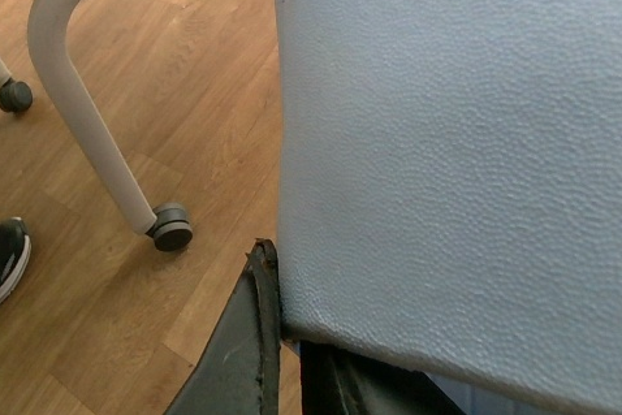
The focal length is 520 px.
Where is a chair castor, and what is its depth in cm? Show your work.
Pixel: (169, 229)
Opposite edges: (147, 236), (189, 220)
Apparent size = sqrt((189 - 147)**2 + (236 - 220)**2) = 45 px
Actual size ~ 5.7 cm
Distance = focal length * actual size / apparent size = 520 * 5.7 / 45 = 65.9 cm
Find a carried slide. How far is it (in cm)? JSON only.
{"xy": [471, 87], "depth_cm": 6.0}
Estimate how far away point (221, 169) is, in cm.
75.2
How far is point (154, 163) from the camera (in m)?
0.80
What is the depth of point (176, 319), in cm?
65.2
